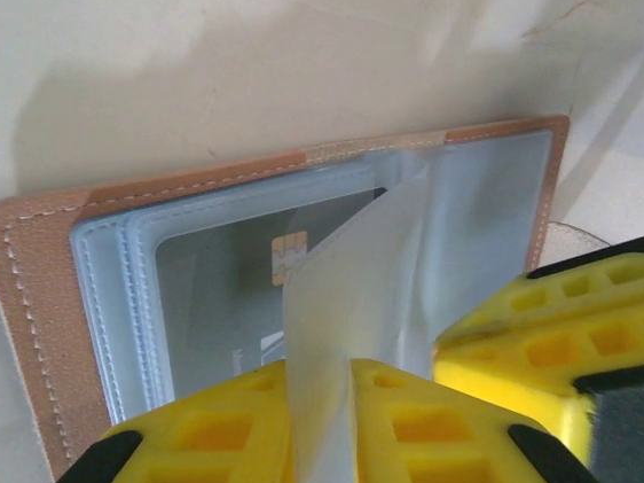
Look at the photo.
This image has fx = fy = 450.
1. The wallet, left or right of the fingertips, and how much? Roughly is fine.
34 mm to the left.
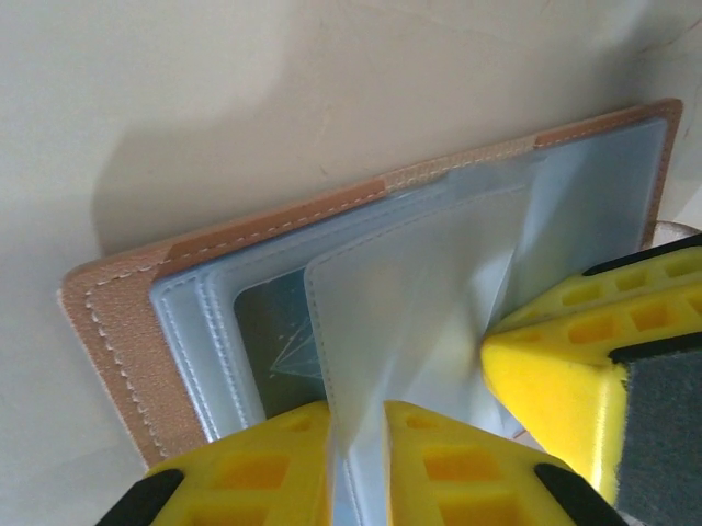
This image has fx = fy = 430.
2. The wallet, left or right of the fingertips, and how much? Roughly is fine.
1 mm to the left.
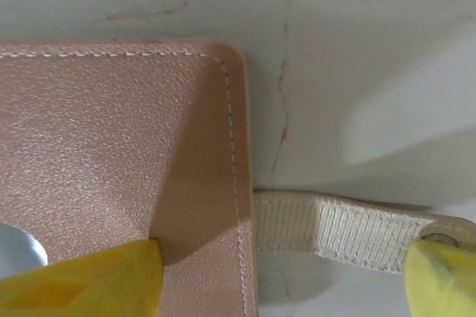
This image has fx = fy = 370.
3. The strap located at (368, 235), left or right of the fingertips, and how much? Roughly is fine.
23 mm to the right.
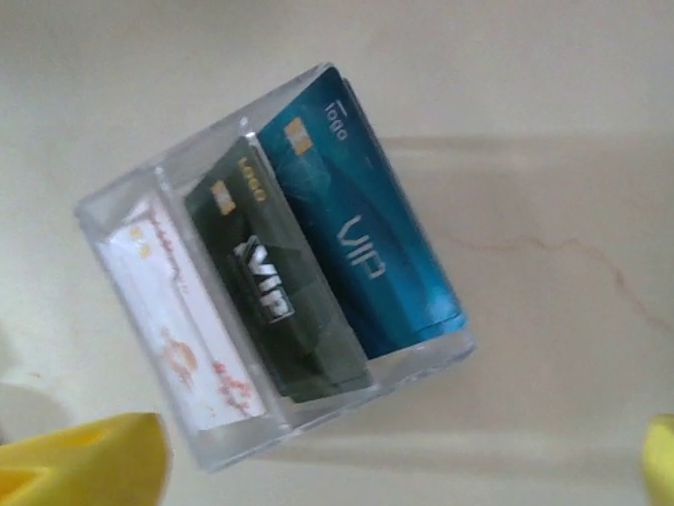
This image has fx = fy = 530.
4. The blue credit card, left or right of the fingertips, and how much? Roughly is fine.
20 mm to the left.
